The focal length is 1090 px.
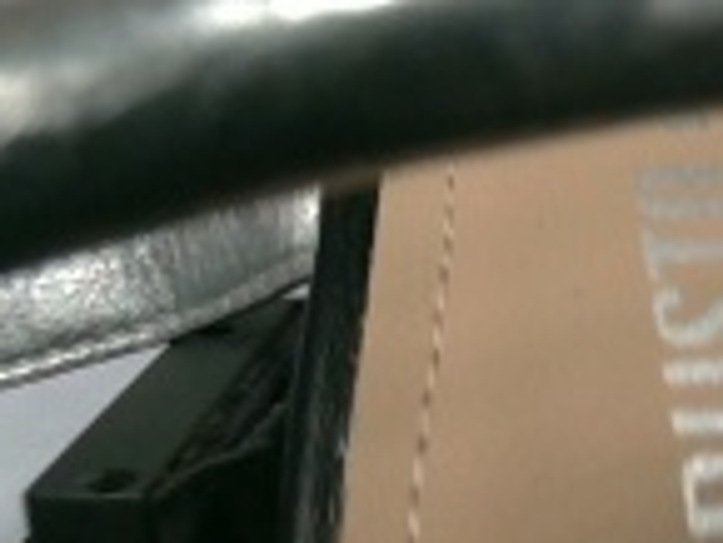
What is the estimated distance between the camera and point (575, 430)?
0.056 meters

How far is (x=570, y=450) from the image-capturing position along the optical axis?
0.055 metres

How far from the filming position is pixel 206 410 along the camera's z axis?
8.0cm

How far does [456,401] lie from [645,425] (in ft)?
0.034

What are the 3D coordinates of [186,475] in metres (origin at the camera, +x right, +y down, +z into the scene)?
(-0.011, 0.013, 0.073)

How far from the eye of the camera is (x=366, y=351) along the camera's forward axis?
0.062 meters

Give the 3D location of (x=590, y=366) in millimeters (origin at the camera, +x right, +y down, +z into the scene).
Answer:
(13, 5, 58)

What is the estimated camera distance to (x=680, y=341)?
58 mm

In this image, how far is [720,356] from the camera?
5.7cm

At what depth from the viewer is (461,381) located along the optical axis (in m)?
0.059

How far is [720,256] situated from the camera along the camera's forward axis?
6.2 cm

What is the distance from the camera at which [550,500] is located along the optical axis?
0.175ft

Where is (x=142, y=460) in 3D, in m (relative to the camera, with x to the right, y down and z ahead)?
(-0.014, 0.013, 0.075)
